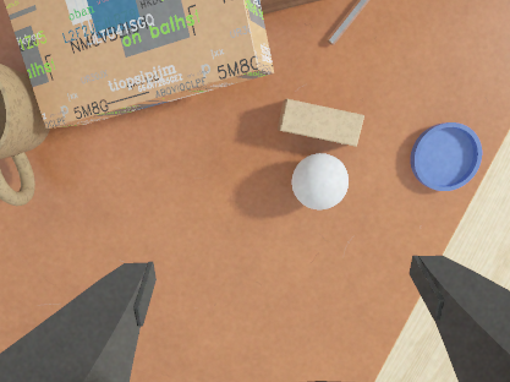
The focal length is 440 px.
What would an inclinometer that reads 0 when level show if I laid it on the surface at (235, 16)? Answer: Roughly 17 degrees
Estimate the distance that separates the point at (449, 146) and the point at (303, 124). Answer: Roughly 12.3 centimetres
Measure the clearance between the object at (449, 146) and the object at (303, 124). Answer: Roughly 5.0 centimetres
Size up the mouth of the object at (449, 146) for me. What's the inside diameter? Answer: Roughly 4.7 centimetres
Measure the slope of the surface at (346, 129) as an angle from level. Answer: Roughly 0 degrees
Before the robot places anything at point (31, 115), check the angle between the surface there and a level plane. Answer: Roughly 86 degrees
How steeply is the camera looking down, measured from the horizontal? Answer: Roughly 81 degrees
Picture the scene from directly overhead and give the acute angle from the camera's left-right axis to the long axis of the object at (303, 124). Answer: Roughly 12 degrees
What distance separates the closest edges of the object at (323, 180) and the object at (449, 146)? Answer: Roughly 5.7 centimetres
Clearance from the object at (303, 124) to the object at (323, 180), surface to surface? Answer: Roughly 1.0 centimetres
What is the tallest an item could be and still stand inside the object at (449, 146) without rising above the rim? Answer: Roughly 0.7 centimetres
